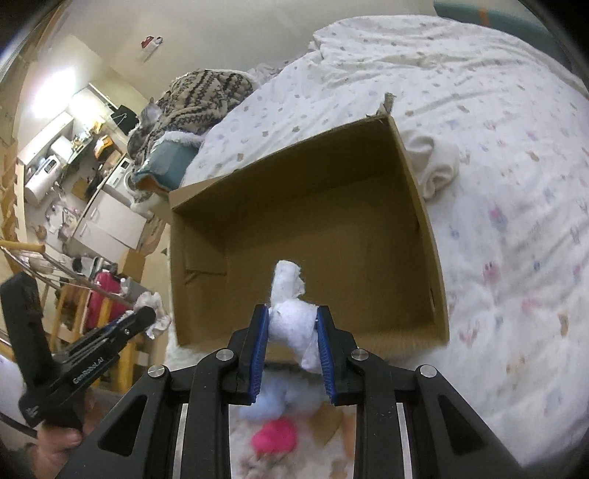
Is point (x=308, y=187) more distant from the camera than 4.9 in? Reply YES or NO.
YES
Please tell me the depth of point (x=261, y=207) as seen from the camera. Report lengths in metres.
0.31 m
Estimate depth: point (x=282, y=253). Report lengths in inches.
12 in
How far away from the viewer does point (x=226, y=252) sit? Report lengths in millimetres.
347 mm
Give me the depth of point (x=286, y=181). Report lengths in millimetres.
246 mm
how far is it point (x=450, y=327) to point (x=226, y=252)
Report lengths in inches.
13 in
